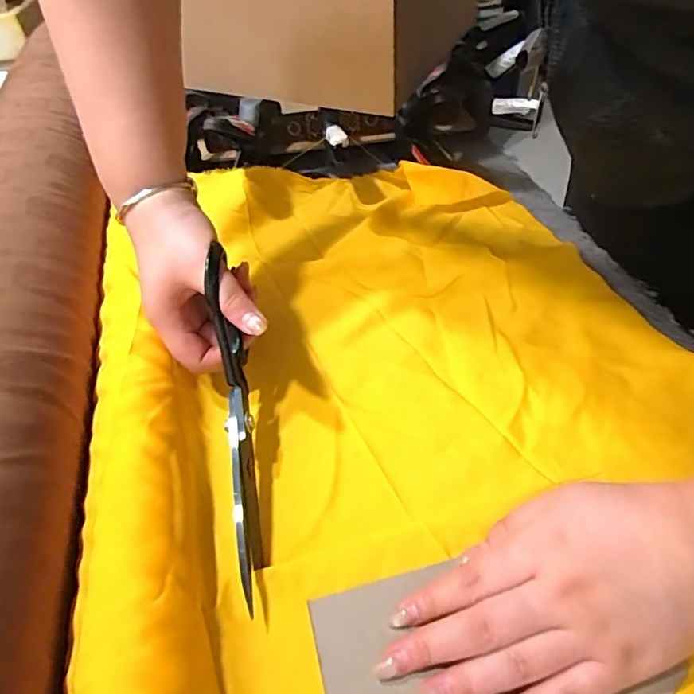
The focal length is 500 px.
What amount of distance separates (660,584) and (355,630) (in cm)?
15.6

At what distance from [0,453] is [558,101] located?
16.18 inches

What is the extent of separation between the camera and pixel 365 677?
0.260 m

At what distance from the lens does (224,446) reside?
35.4 cm

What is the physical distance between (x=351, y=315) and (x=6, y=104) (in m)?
0.477

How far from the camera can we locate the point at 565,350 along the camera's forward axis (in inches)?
15.64

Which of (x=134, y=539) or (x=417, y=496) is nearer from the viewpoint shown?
(x=134, y=539)

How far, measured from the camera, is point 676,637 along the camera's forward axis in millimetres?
239

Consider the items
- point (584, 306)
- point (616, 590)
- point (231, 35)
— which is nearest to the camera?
point (616, 590)

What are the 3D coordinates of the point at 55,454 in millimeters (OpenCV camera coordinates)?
(-167, 61, 286)

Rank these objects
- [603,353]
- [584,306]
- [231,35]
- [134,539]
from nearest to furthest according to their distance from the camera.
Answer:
[134,539] → [603,353] → [584,306] → [231,35]

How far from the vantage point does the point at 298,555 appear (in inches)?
11.95

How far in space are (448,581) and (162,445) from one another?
0.617ft

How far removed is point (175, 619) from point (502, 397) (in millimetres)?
257

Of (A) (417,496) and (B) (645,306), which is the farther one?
(B) (645,306)

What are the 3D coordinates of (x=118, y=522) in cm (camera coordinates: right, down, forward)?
(-12.5, 9.7, 27.5)

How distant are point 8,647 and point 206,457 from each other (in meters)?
0.152

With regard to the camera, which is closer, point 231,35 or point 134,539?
point 134,539

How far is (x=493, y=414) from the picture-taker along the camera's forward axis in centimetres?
36.5

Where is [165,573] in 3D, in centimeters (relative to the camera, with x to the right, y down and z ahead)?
(-9.5, 11.9, 26.1)

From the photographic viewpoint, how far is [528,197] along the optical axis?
55.1cm

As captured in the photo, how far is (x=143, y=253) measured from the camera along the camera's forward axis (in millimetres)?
356

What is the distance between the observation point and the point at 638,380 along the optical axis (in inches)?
14.59
